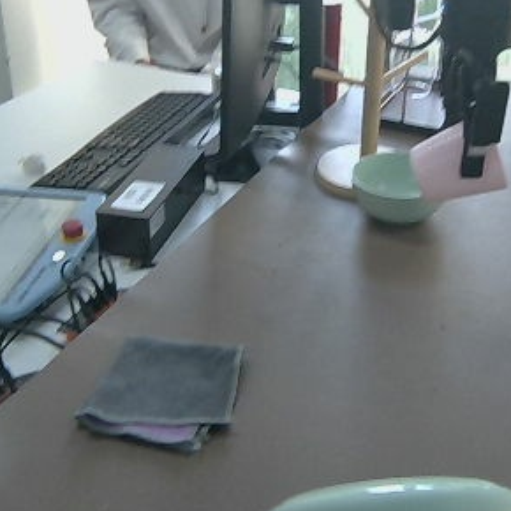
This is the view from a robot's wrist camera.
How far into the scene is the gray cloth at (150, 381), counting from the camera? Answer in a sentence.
The gray cloth at (150, 381) sits about 77.0 centimetres away.
